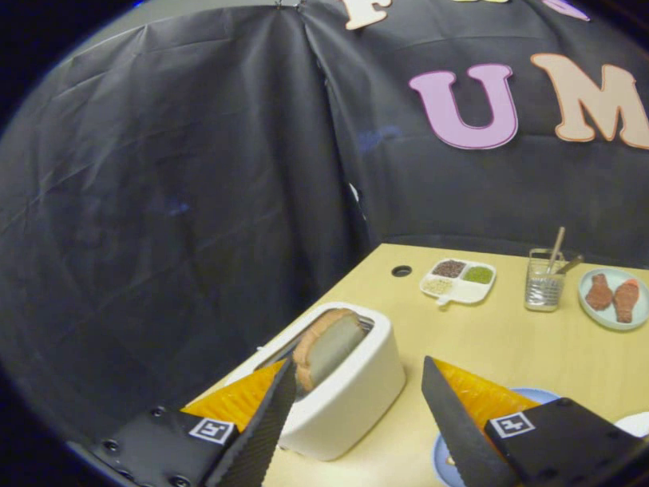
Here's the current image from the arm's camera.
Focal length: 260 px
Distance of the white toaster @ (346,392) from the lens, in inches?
8.8in.
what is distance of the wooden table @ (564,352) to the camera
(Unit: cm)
26.5cm.
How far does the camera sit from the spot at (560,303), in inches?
14.4in.
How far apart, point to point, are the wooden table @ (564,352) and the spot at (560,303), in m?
0.149m.
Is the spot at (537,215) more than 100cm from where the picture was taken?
No.
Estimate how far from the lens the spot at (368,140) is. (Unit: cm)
87.9cm.
